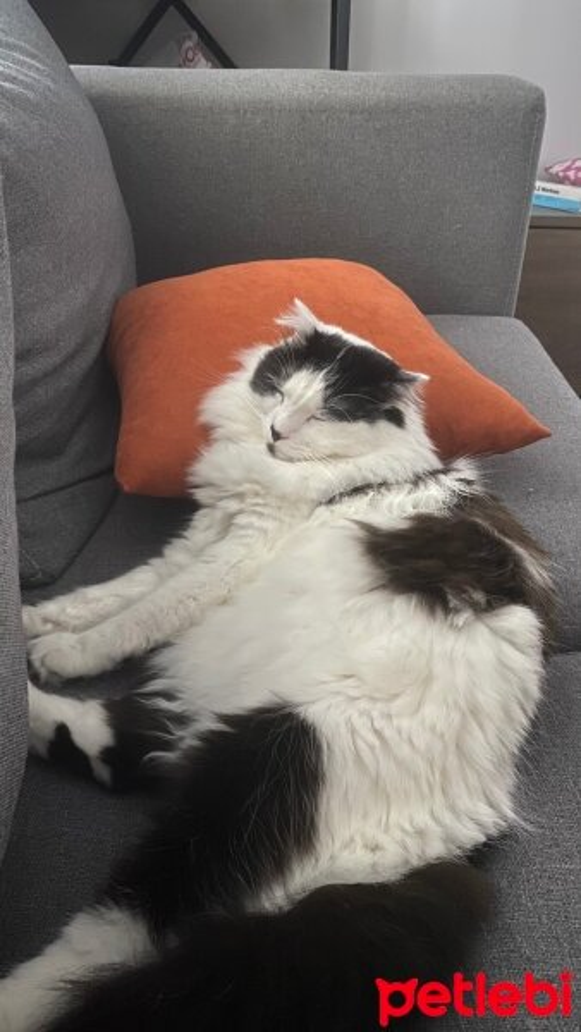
[request] Guess the length of the orange cushion near (244, 317). Report lengths in centimetres.
[reply] 42.0 cm
